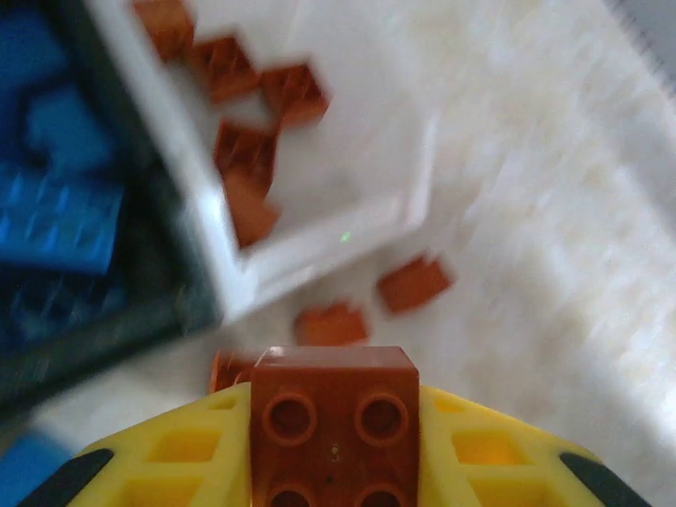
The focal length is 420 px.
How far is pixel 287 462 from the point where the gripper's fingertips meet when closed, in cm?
1.9

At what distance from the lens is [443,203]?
280 mm

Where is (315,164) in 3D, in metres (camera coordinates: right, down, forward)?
(-0.010, -0.056, 0.253)

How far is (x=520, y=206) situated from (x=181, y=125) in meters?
0.244

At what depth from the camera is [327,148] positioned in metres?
0.259

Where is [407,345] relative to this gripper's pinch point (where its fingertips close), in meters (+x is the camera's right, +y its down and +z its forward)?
(0.044, 0.018, 0.150)

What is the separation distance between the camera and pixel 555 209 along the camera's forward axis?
1.023 feet

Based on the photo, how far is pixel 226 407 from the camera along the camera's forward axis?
80 mm

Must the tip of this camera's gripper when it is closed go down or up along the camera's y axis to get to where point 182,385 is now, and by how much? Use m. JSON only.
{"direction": "down", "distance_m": 0.028}

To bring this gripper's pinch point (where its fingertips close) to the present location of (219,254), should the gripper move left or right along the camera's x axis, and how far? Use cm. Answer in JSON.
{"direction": "left", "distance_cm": 4.5}

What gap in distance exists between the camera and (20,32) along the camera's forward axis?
18.5cm

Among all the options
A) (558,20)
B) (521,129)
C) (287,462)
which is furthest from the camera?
(558,20)

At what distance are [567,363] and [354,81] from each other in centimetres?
22.8

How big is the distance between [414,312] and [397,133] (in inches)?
4.15

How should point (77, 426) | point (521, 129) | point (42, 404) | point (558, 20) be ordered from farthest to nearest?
point (558, 20) → point (521, 129) → point (77, 426) → point (42, 404)

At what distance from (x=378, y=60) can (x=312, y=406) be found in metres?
0.175

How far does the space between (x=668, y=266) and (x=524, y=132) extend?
0.535ft

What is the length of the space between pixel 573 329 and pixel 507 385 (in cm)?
7.1

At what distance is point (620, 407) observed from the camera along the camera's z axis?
0.923ft

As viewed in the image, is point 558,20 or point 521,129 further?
point 558,20

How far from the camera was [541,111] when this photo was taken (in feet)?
1.104

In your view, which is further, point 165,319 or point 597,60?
point 597,60

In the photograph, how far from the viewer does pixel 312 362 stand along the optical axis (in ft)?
0.278

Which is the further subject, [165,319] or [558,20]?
[558,20]

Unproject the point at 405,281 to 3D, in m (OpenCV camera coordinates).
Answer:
(0.039, 0.013, 0.218)

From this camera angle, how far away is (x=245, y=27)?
0.262 m

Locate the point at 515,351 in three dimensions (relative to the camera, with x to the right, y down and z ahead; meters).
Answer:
(0.119, 0.061, 0.266)
